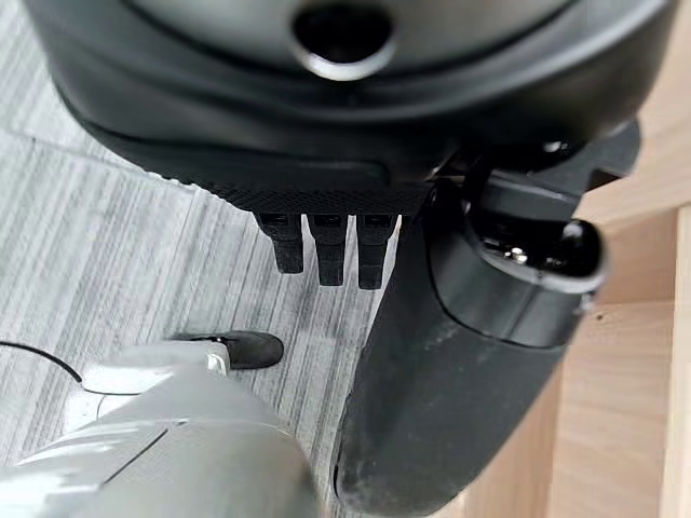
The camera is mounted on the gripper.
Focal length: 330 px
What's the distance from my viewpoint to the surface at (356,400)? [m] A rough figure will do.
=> The camera is 0.09 m from the surface at (356,400).
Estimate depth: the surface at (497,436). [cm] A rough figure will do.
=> Close to 7 cm.
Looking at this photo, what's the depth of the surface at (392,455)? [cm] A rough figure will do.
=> About 8 cm from the camera.
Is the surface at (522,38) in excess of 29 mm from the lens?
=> Yes.
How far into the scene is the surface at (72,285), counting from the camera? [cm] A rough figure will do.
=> About 53 cm from the camera.
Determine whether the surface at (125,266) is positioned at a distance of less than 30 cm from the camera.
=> No.
